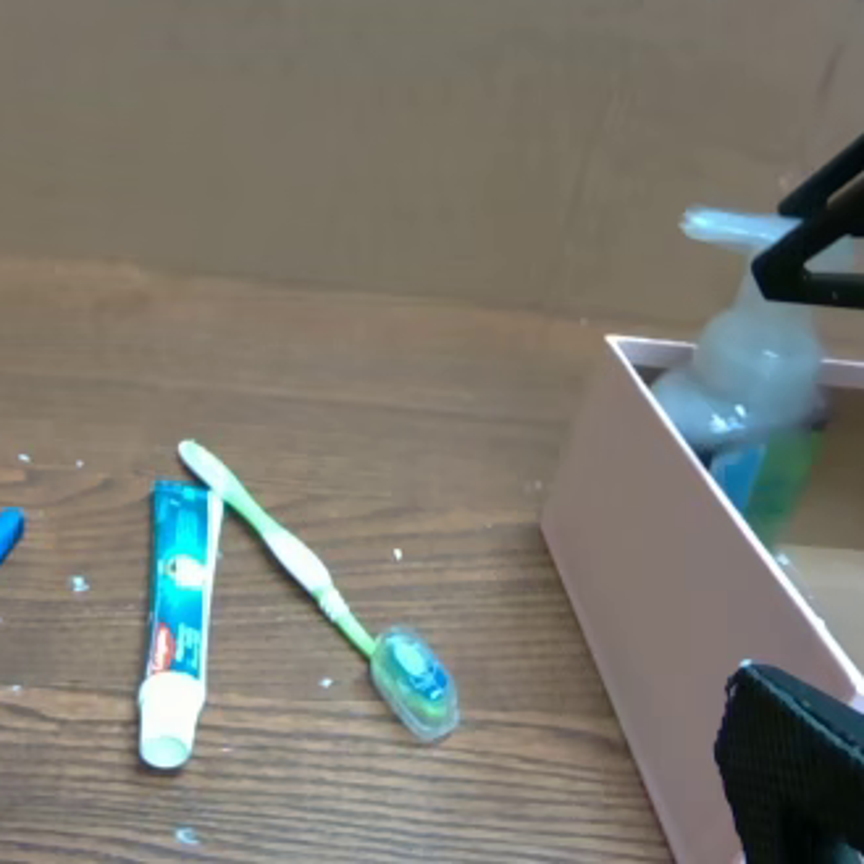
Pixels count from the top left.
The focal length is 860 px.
TCP approach distance the toothbrush at pixel x=408, y=670: 15 centimeters
the toothbrush at pixel x=408, y=670 sideways distance from gripper: right by 3 centimeters
